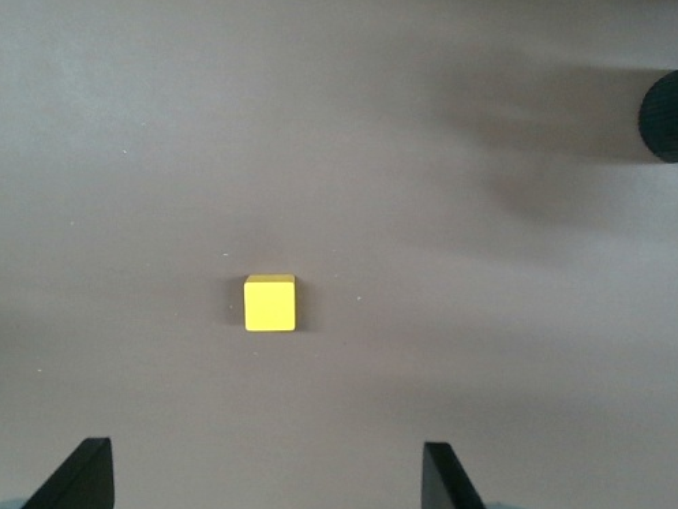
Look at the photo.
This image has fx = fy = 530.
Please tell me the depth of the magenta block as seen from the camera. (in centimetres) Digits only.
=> No magenta block visible.
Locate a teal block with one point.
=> Teal block not found.
